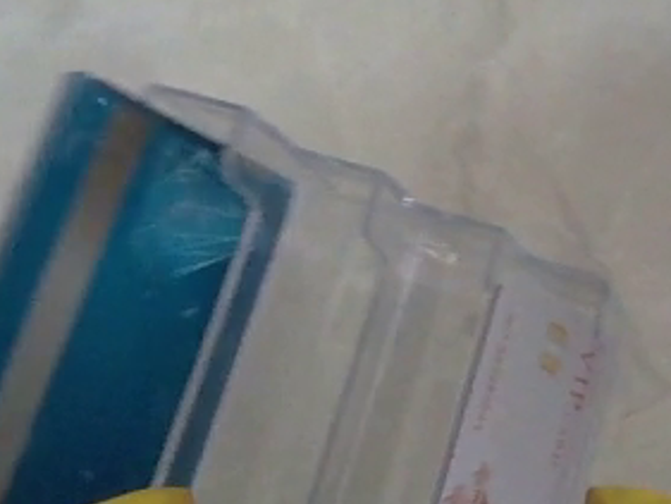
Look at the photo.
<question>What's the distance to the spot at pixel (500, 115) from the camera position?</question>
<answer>about 28 cm</answer>
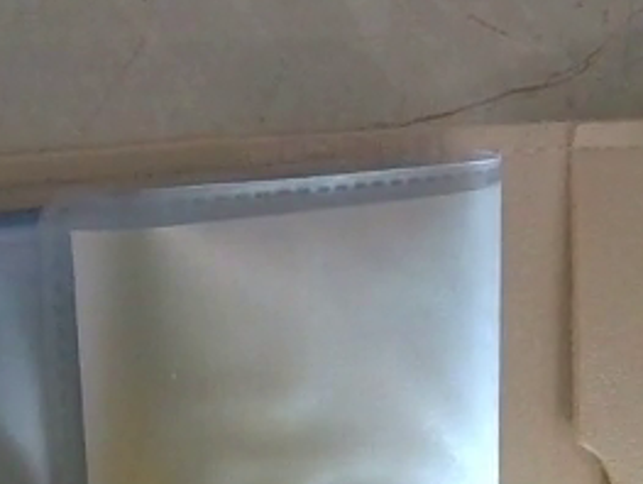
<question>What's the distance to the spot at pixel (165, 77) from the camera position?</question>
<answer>about 10 cm</answer>
